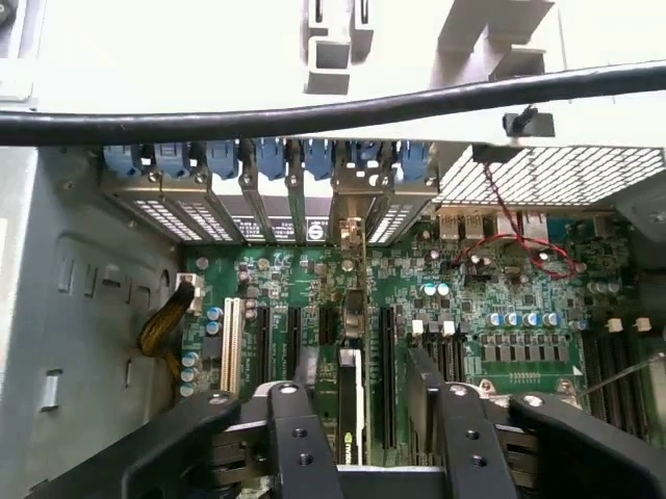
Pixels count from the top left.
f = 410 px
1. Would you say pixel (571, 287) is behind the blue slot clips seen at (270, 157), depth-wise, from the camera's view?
yes
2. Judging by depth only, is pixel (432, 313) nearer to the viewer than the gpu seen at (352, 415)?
no
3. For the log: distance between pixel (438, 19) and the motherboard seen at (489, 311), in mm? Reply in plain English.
distance from pixel (438, 19) to the motherboard seen at (489, 311) is roughly 251 millimeters
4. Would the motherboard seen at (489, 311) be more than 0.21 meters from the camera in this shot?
yes
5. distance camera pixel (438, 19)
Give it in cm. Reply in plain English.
Measured from the camera, pixel (438, 19) is 34.9 centimeters away.
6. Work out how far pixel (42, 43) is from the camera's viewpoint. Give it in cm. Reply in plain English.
The camera is separated from pixel (42, 43) by 32.2 centimeters.
